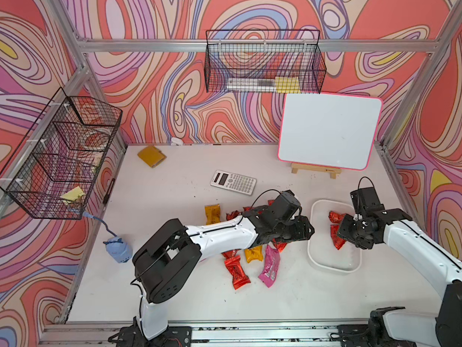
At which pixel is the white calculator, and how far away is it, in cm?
(241, 183), 107.3 cm
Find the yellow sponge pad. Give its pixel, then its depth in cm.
(150, 154), 118.1 cm
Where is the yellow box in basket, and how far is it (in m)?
(284, 84), 0.836 m
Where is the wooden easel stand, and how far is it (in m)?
(333, 171), 1.066 m
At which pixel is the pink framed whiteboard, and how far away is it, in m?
(321, 129), 1.032 m
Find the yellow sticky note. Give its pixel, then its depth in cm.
(76, 192), 73.4 cm
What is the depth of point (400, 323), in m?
0.60
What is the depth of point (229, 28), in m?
0.89
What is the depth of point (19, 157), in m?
0.68
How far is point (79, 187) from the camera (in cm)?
74.1
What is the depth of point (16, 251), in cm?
68.6
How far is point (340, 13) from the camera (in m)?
0.86
